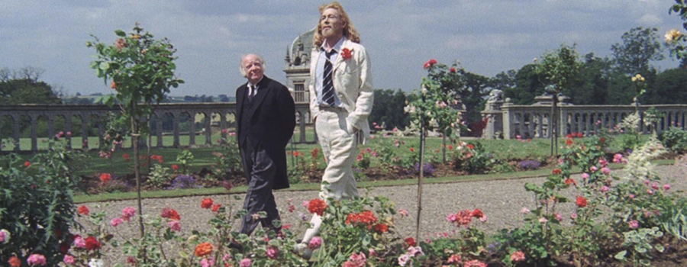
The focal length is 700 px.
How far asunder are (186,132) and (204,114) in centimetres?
525

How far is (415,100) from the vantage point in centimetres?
594

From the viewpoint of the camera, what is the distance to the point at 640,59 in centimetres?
6712

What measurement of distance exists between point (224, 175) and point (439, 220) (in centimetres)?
507

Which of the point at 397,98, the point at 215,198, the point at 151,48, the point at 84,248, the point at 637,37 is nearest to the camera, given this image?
the point at 84,248

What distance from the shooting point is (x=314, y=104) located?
5.83m

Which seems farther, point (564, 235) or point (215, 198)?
point (215, 198)

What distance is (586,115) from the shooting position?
30672 millimetres

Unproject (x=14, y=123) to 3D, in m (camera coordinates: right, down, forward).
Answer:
(-8.84, -0.26, 18.81)

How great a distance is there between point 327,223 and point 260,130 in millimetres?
1529

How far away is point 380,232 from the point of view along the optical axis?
4668 millimetres

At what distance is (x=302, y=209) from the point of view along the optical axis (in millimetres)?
9031

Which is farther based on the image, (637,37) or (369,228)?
(637,37)

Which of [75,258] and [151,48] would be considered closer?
[75,258]

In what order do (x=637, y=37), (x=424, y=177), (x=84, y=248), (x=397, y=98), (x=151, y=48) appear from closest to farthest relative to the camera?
(x=84, y=248) → (x=151, y=48) → (x=424, y=177) → (x=397, y=98) → (x=637, y=37)

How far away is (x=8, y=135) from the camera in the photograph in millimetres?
21281

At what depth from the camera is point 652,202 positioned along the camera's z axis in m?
6.56

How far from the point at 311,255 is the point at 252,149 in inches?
50.5

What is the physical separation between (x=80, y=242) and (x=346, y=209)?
1.72 meters

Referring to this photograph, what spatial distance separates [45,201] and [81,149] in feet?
42.9

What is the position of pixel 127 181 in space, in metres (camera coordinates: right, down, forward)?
(-3.54, 0.79, 11.42)

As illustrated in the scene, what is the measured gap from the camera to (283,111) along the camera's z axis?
6176 millimetres

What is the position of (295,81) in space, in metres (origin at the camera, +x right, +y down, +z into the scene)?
(-3.11, -3.35, 44.84)
